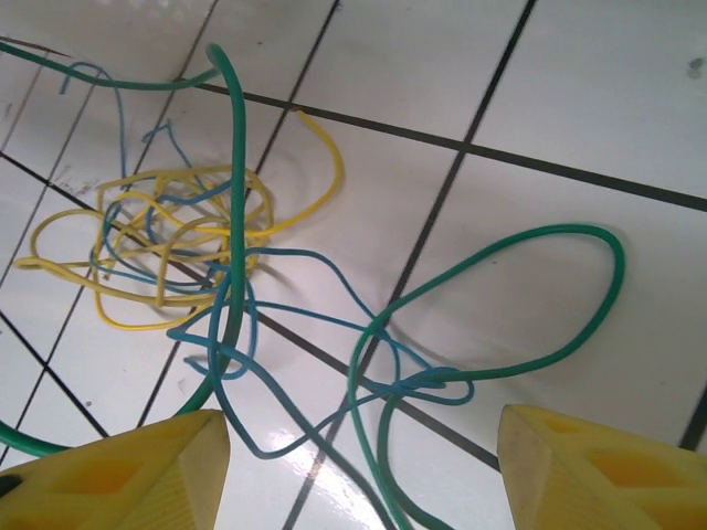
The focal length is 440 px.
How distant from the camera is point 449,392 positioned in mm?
153

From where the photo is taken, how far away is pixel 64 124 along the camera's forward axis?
13.12 inches

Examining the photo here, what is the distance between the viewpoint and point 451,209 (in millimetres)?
169

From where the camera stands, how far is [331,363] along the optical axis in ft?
0.584

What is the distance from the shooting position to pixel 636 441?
7.2 cm

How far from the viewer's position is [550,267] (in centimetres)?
14.7

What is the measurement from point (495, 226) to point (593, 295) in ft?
0.132

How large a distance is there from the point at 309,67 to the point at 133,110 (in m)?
0.144

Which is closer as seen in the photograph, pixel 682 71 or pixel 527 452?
pixel 527 452

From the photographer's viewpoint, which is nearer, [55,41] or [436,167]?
[436,167]

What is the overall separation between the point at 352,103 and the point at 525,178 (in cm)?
8.9

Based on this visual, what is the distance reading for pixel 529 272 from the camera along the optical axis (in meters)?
0.150

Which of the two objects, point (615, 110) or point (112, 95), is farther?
point (112, 95)

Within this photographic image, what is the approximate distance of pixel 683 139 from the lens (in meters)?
0.137

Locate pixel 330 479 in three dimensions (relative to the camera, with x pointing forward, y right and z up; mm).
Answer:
(167, -9, -81)

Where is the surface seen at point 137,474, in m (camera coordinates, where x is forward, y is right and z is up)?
(0.066, -0.033, -0.031)

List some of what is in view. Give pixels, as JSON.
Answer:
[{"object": "thin blue cable", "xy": [318, 315]}, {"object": "green cable", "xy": [483, 254]}, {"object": "yellow cable", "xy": [143, 244]}]

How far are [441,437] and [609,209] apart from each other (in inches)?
3.75
